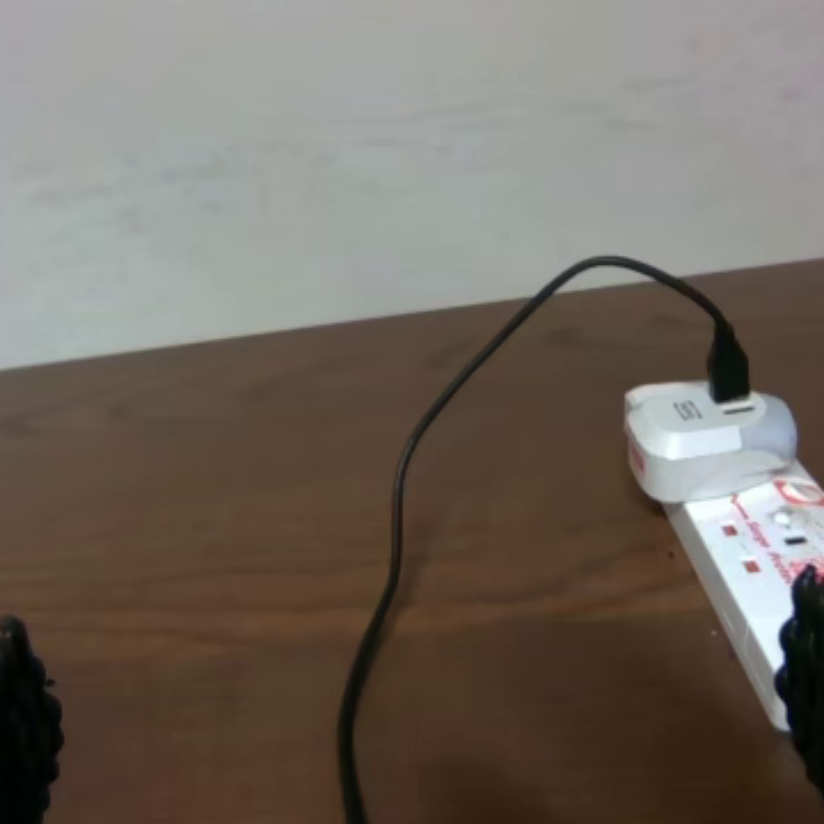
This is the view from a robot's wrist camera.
Query: In 3D, how far are the fingertips from the white plug at (710, 447)?
Result: 26.5 cm, roughly.
